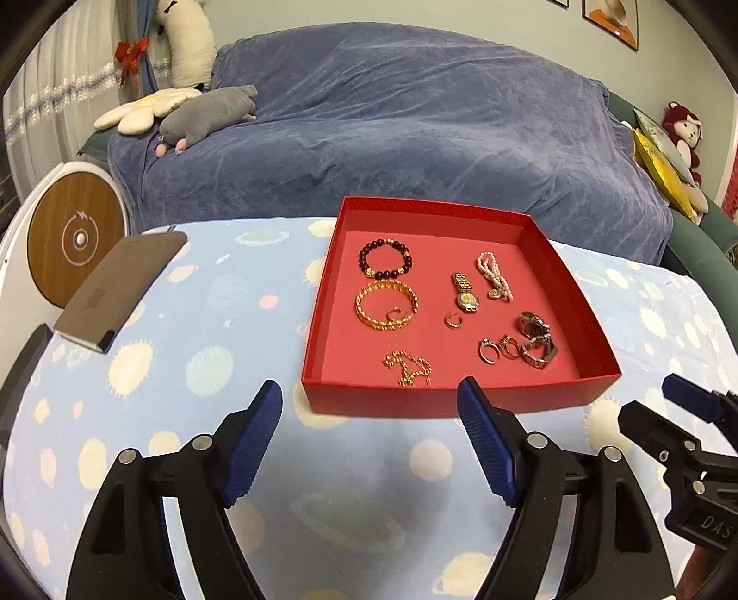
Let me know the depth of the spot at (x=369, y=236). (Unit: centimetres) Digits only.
34.3
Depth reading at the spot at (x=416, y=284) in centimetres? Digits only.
28.7
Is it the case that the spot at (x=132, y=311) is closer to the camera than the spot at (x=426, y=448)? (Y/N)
N.
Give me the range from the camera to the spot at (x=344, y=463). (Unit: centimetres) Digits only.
16.5
